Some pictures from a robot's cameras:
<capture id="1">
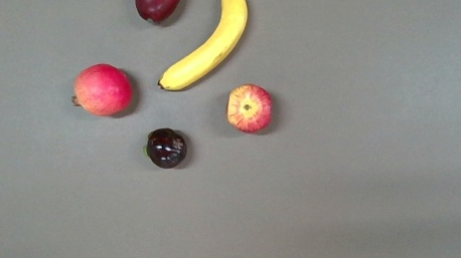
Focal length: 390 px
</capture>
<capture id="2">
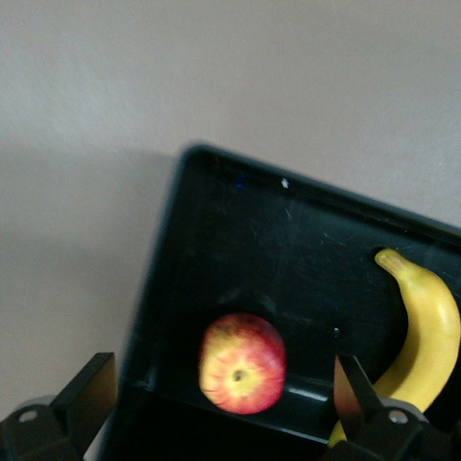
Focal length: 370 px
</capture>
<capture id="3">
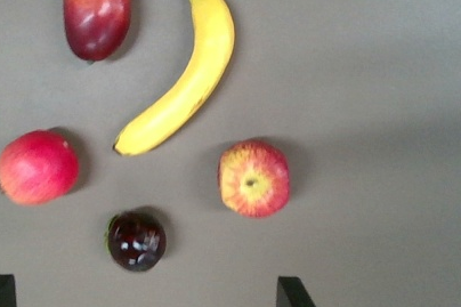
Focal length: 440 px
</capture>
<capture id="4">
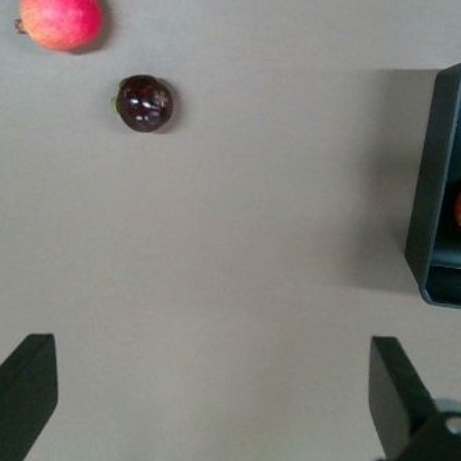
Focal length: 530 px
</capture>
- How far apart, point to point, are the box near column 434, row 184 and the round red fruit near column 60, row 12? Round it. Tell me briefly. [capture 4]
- About 16 in, straight-line.
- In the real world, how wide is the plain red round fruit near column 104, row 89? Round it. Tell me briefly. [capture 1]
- 3 in or so.
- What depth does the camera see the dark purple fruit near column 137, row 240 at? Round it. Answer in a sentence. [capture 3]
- That's 17 in.
